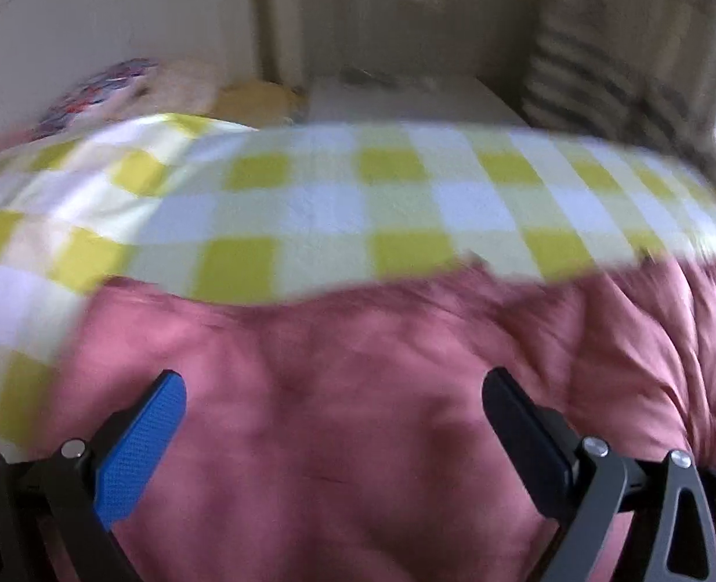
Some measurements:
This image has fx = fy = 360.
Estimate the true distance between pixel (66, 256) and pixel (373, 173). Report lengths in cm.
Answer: 25.3 centimetres.
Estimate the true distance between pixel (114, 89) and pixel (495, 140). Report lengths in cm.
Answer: 78.3 centimetres.
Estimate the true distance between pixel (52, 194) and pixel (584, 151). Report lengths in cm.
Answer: 56.0 centimetres.
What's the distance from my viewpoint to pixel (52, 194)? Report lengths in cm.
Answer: 20.8 centimetres.
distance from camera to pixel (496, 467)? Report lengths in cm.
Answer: 11.7 centimetres.
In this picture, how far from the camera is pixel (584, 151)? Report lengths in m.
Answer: 0.353 metres.
